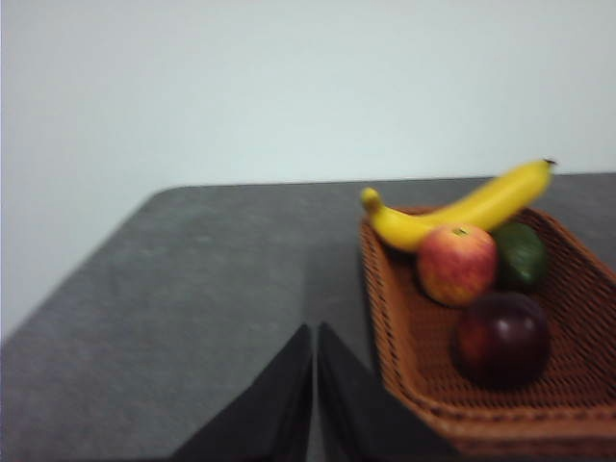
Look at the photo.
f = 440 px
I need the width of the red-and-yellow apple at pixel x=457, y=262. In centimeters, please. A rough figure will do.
approximately 7 centimeters
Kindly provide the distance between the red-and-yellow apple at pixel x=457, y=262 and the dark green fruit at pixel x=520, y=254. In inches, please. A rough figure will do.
approximately 3 inches
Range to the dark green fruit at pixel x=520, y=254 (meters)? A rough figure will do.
approximately 0.39 meters
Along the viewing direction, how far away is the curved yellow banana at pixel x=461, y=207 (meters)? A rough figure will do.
approximately 0.44 meters
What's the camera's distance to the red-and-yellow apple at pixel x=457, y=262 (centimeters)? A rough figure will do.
approximately 37 centimeters
